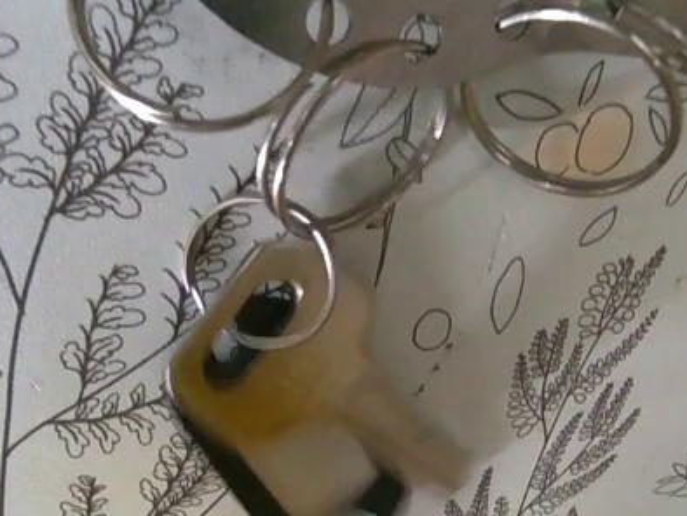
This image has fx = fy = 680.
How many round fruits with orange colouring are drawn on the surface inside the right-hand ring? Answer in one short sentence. There are two round fruits drawn there.
please estimate depth for the key at (286, 426) about 9.0 cm
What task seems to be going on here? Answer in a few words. Handling or hanging up keys
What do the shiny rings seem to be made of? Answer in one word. Metal
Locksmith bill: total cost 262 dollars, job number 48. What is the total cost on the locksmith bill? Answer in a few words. 262 dollars
